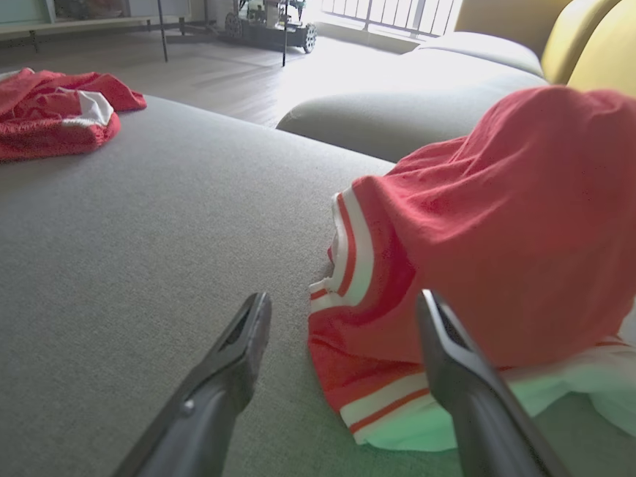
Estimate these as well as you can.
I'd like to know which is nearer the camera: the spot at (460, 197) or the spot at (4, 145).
the spot at (460, 197)
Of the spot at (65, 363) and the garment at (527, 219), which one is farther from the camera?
the spot at (65, 363)
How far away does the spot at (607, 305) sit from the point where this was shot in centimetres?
12.3 cm
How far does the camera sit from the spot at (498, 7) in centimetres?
210.4 cm
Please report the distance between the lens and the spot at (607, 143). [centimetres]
11.1 cm
